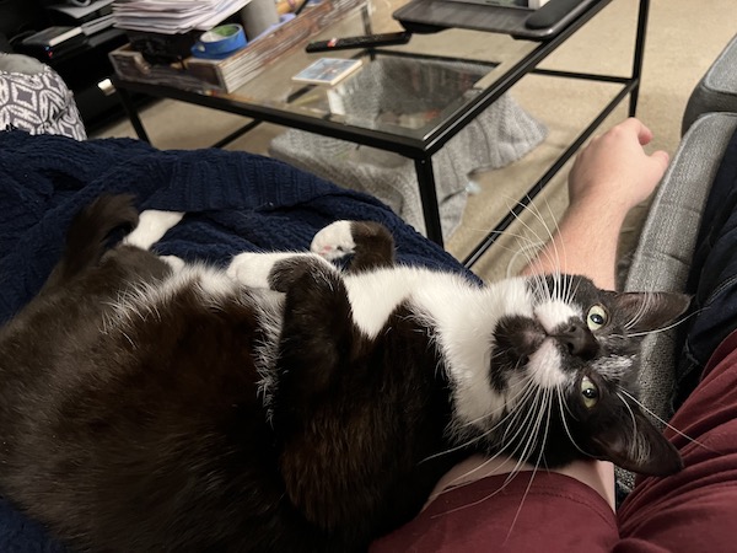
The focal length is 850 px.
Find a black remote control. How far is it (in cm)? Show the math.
Pixel: (359, 42)
Endpoints: (305, 48), (410, 36)
Size in pixels = √((410 − 305)² + (48 − 36)²) = 106 px
Real size ≈ 15.5 cm
Depth = focal length × real size / size in pixels = 850 × 15.5 / 106 = 124.3 cm
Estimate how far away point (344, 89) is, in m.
1.16
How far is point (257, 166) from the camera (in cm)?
91.4
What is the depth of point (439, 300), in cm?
78.9
